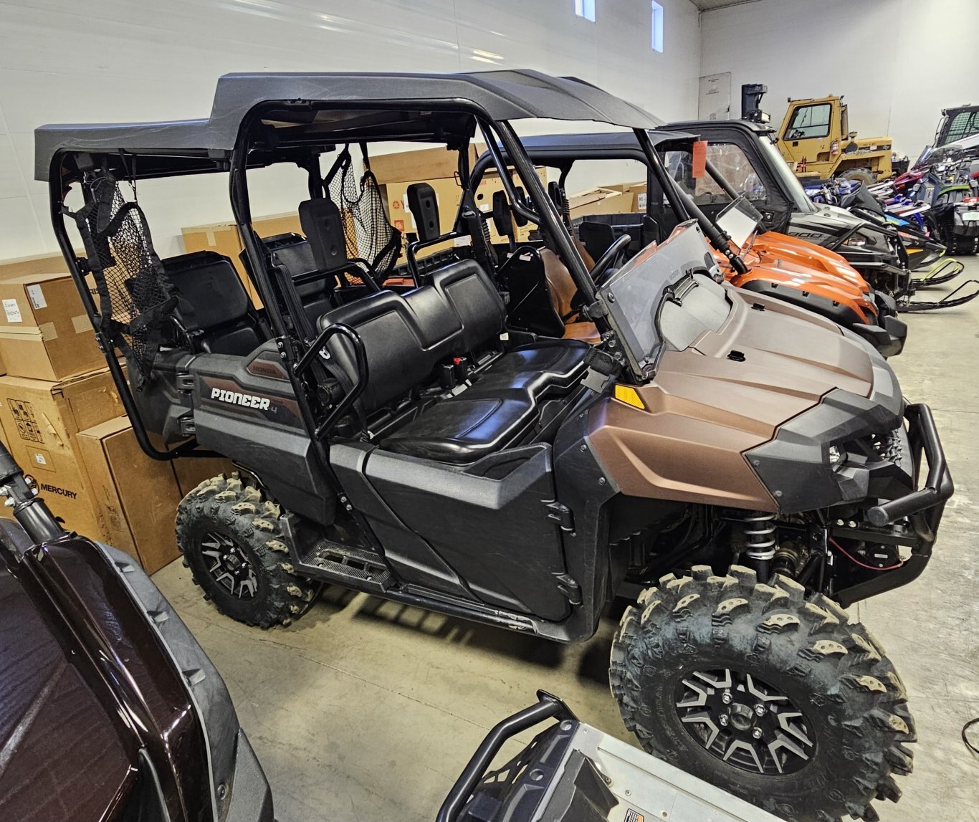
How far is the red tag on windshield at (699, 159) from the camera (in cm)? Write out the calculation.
Endpoints: (700, 140), (697, 178)
Real span ~ 19.7 cm
Apparent span = sqrt((700 - 697)**2 + (178 - 140)**2) = 38 px
Focal length ~ 610 px
Distance from the camera = focal length * real span / apparent span = 610 * 19.7 / 38 = 316.2 cm
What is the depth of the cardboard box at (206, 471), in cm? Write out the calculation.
Endpoints: (178, 485), (230, 461)
Real span ~ 30.2 cm
Apparent span = sqrt((230 - 178)**2 + (485 - 461)**2) = 57 px
Distance from the camera = focal length * real span / apparent span = 610 * 30.2 / 57 = 323.2 cm
